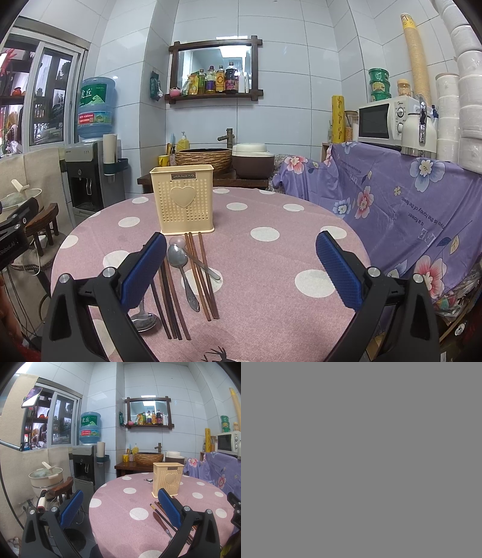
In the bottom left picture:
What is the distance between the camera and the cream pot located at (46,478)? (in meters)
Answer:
0.426 meters.
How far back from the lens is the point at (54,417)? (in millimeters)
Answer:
765 millimeters.
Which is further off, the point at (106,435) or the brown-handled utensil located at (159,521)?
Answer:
The point at (106,435).
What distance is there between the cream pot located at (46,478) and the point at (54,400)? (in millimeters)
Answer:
903 millimeters.
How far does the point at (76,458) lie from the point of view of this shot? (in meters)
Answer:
1.028 meters.
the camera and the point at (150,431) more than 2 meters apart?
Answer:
No.
